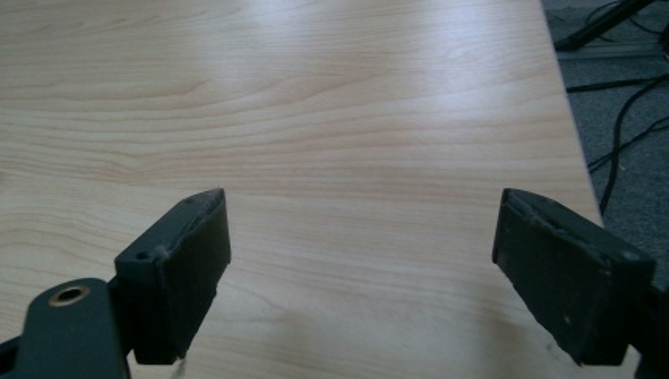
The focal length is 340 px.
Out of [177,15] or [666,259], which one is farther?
[666,259]

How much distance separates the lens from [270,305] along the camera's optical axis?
0.400ft

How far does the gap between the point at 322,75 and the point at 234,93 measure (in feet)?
0.179

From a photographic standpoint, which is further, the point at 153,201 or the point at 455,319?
the point at 153,201

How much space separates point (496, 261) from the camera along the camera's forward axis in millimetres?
103

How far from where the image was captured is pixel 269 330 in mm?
117

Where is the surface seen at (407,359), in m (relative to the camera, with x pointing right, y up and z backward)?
(0.023, -0.051, -0.104)

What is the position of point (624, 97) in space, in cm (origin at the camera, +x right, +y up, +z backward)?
(96.1, 30.8, -112.2)

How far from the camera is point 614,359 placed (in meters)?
0.065

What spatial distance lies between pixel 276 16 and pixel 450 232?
0.215m

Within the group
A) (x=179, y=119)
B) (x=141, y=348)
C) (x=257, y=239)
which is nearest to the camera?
(x=141, y=348)

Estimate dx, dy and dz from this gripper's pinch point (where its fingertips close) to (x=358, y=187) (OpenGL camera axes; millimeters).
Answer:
(2, 10, -34)

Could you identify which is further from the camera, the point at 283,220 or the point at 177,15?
the point at 177,15

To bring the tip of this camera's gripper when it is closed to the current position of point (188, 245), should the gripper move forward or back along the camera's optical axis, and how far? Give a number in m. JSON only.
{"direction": "back", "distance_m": 0.039}

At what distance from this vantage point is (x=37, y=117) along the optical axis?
9.22 inches

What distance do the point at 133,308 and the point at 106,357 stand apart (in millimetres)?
17

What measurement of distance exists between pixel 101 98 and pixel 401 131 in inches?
8.17

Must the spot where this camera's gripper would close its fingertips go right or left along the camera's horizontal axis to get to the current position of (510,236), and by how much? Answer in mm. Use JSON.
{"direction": "right", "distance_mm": 36}

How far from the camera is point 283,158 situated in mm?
165

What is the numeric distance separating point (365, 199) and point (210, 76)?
5.78 inches

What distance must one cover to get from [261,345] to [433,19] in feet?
0.675

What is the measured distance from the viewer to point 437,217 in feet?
0.430

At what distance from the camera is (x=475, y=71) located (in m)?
0.176

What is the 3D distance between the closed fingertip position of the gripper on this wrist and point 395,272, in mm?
26

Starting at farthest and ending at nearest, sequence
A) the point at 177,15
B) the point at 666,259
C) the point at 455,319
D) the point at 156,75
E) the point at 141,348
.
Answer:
the point at 666,259 → the point at 177,15 → the point at 156,75 → the point at 455,319 → the point at 141,348

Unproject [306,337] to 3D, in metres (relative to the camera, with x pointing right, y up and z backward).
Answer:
(-0.009, -0.048, -0.113)

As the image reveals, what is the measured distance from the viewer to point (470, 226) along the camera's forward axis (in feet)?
0.414
